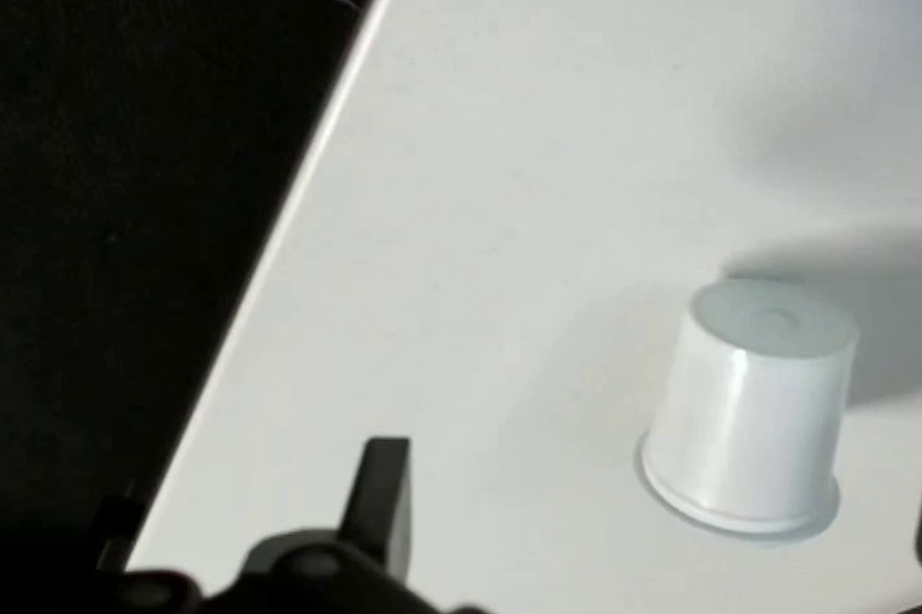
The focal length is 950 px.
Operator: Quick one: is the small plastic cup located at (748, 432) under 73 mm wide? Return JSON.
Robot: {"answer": true}
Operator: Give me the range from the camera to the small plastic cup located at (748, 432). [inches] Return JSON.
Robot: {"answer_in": 8.1}
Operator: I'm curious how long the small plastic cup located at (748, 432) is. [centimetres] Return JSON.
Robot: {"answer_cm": 6.0}
